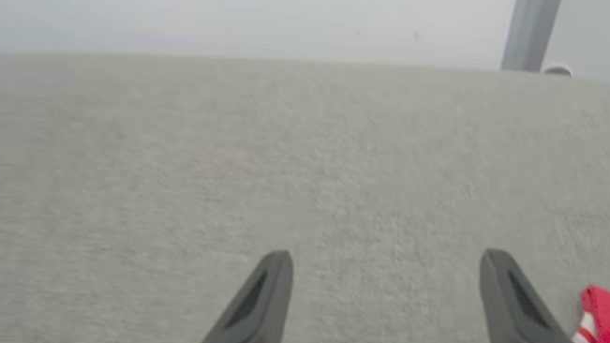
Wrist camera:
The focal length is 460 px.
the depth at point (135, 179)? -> 26 centimetres, roughly.
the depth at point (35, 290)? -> 21 centimetres, roughly.
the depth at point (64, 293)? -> 21 centimetres, roughly.
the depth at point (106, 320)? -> 20 centimetres, roughly.
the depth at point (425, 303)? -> 20 centimetres, roughly.
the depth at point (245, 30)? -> 55 centimetres, roughly.
